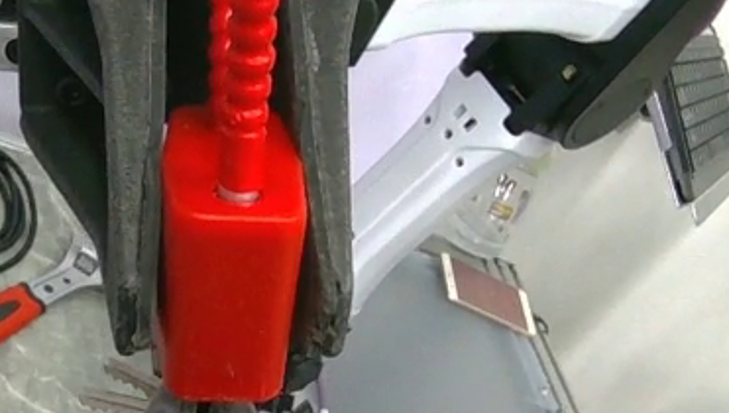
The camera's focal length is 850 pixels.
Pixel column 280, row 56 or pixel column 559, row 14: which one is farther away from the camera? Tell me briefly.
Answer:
pixel column 559, row 14
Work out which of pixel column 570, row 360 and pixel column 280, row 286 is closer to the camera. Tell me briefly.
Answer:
Looks like pixel column 280, row 286.
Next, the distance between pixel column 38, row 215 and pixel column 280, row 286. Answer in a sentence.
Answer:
My estimate is 25.4 inches.
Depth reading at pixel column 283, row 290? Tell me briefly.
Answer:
4.3 inches from the camera.
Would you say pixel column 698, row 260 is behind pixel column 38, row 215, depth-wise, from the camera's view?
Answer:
Yep.
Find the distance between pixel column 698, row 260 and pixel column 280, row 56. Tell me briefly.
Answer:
Best guess: 67.3 inches.
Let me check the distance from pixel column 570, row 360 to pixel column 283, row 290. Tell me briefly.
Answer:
Just about 73.6 inches.
